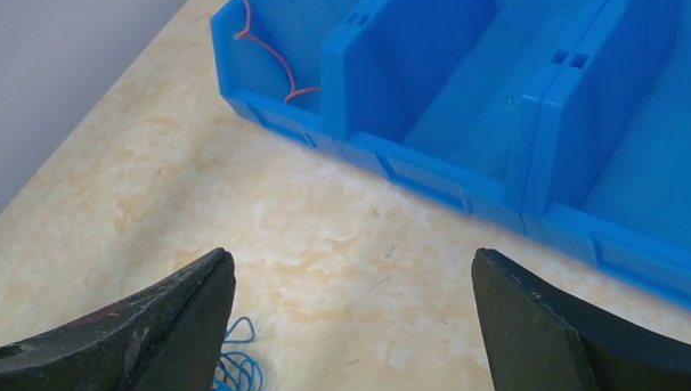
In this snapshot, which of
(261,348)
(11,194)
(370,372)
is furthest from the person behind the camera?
(11,194)

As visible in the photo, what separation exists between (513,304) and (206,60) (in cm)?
58.1

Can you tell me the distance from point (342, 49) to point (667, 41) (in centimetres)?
23.1

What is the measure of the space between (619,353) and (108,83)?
2.559ft

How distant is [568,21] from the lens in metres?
0.41

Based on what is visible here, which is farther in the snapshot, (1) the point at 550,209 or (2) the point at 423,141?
(2) the point at 423,141

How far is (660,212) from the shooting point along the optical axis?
11.58 inches

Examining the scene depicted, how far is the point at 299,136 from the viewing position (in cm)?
42.0

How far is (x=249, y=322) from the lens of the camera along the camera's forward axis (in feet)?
1.24

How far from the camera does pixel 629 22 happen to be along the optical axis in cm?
26.6

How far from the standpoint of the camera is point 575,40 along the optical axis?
0.835 feet

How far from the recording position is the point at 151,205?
50.3 cm

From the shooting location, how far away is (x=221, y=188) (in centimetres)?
47.5

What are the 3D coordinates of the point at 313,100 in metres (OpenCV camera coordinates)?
(-0.032, -0.094, 0.490)

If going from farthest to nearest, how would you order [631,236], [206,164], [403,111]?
[206,164]
[403,111]
[631,236]

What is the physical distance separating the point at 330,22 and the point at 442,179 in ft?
0.89

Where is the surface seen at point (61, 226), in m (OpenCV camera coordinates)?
(-0.307, 0.033, 0.544)

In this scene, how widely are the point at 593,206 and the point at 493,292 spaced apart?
0.22m

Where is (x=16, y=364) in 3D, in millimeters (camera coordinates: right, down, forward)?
(-43, 22, 66)

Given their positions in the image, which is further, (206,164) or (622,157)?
(206,164)

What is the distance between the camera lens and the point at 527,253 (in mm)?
319

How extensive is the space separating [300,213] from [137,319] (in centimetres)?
32.7

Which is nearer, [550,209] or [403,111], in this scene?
[550,209]
